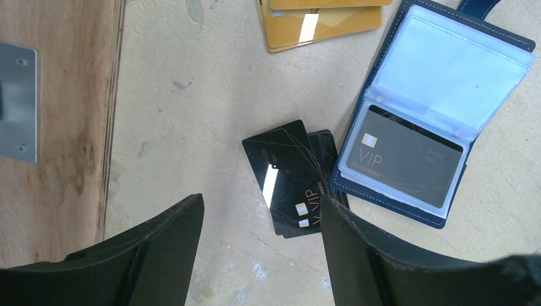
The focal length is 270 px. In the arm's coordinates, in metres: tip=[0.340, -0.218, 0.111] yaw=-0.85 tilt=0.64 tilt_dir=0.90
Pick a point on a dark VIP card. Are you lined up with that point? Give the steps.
Dark VIP card: at (400, 154)
Going straight down, the gripper lands at: (277, 163)
Error right in the picture ≈ 0.098 m
Error up in the picture ≈ 0.011 m
Picture right, in the arm's axes = (cos(yaw), sin(yaw)) = (cos(-0.85), sin(-0.85)) = (0.660, -0.751)
Picture up, in the arm's axes = (-sin(yaw), cos(yaw)) = (0.751, 0.660)
Move = error right * picture right + error up * picture up = 0.098 * (0.660, -0.751) + 0.011 * (0.751, 0.660) = (0.073, -0.066) m
New position = tip + move = (0.340, -0.218) + (0.073, -0.066) = (0.413, -0.284) m
Distance to move = sqrt(0.073^2 + (-0.066)^2) = 0.098 m
Lined up (within 0.02 m)? 0.098 >= 0.02, so no
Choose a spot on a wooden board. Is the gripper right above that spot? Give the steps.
Wooden board: at (53, 191)
Going straight down, the gripper lands at: (277, 163)
Error right in the picture ≈ -0.210 m
Error up in the picture ≈ -0.035 m
Picture right, in the arm's axes = (cos(yaw), sin(yaw)) = (cos(-0.85), sin(-0.85)) = (0.660, -0.751)
Picture up, in the arm's axes = (-sin(yaw), cos(yaw)) = (0.751, 0.660)
Move = error right * picture right + error up * picture up = -0.210 * (0.660, -0.751) + (-0.035) * (0.751, 0.660) = (-0.165, 0.135) m
New position = tip + move = (0.340, -0.218) + (-0.165, 0.135) = (0.175, -0.083) m
Distance to move = sqrt((-0.165)^2 + 0.135^2) = 0.213 m
Lined up (within 0.02 m)? 0.213 >= 0.02, so no
